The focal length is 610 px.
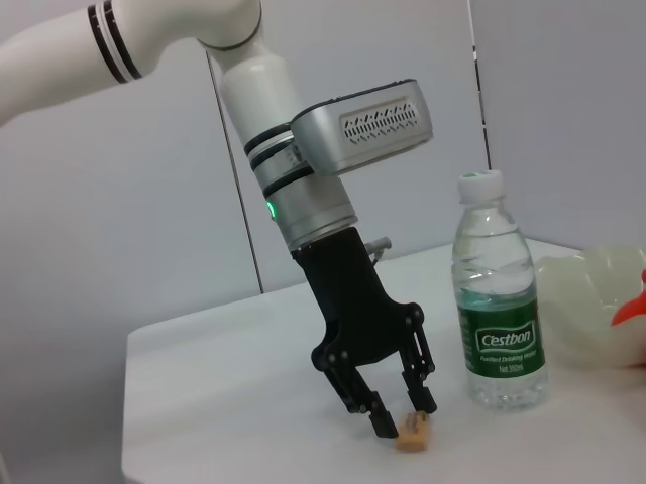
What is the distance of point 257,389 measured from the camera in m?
0.583

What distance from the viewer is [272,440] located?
1.594 feet

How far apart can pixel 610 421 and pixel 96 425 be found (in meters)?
0.700

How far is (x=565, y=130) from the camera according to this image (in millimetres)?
801

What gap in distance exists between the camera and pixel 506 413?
1.519 feet

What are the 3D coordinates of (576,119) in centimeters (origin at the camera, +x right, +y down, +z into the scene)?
(31.1, -15.6, 77.7)

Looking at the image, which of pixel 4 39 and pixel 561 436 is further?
pixel 4 39

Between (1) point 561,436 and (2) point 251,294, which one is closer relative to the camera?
(1) point 561,436

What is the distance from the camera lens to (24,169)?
791mm

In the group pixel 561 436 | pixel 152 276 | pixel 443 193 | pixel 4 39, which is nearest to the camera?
pixel 561 436

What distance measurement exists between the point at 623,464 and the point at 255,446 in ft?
0.853

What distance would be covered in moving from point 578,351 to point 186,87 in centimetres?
59.4

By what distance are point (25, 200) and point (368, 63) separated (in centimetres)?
50.6

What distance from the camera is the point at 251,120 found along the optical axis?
42.8 cm

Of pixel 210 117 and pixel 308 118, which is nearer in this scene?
pixel 308 118

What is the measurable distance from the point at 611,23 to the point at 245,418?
0.573 m

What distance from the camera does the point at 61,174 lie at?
0.805 metres

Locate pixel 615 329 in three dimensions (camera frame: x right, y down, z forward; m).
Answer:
(0.214, 0.065, 0.463)

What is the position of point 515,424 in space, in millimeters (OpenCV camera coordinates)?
(135, 131, 447)

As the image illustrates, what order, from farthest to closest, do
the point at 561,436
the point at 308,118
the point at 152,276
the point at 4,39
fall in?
the point at 152,276
the point at 4,39
the point at 561,436
the point at 308,118

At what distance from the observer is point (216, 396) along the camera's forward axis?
0.584 metres

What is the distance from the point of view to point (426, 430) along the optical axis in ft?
1.448

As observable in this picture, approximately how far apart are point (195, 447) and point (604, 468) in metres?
0.302
